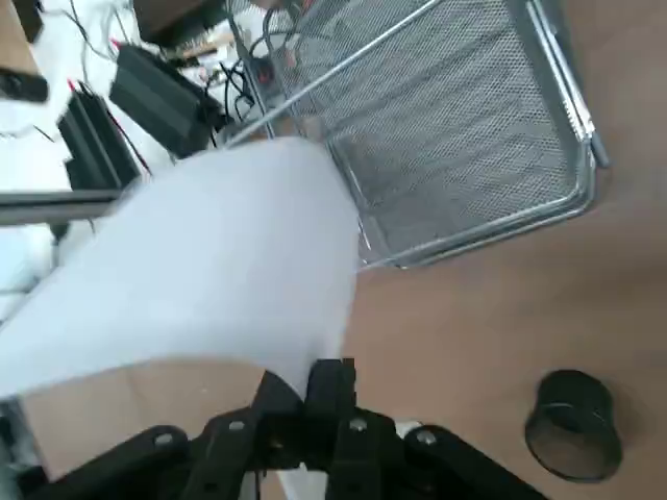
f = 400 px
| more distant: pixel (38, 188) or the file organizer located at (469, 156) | pixel (38, 188) |
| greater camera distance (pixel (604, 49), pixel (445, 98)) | pixel (604, 49) |
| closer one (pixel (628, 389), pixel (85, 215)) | pixel (628, 389) |
